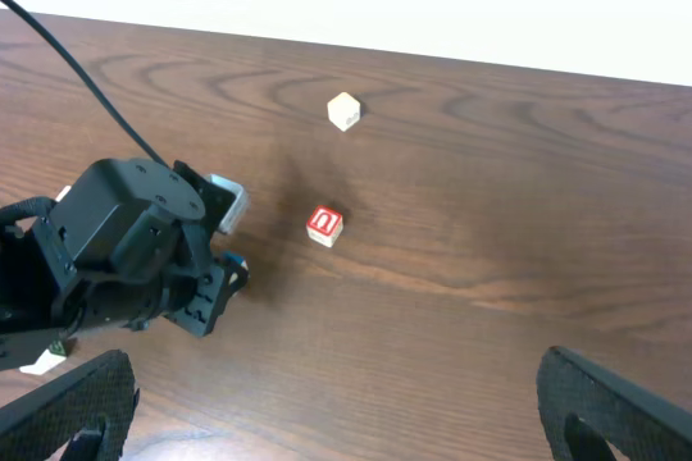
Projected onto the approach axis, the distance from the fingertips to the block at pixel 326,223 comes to 34.6 centimetres.
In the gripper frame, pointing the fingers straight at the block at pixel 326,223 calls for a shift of 0.6 centimetres left and 11.4 centimetres down.
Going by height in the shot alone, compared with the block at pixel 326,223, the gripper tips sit lower.
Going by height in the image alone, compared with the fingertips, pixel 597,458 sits lower.
